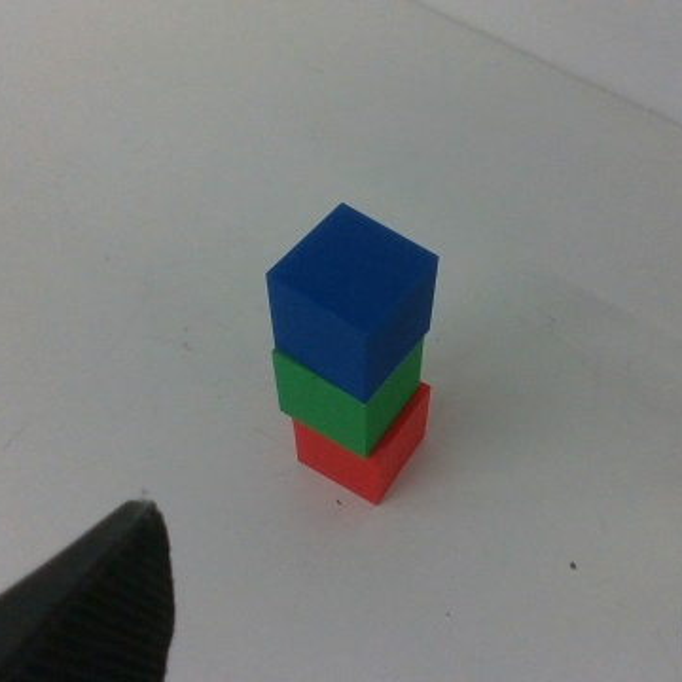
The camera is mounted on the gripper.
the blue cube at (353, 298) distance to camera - 332 mm
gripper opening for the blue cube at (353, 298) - 68 mm
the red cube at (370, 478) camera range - 426 mm
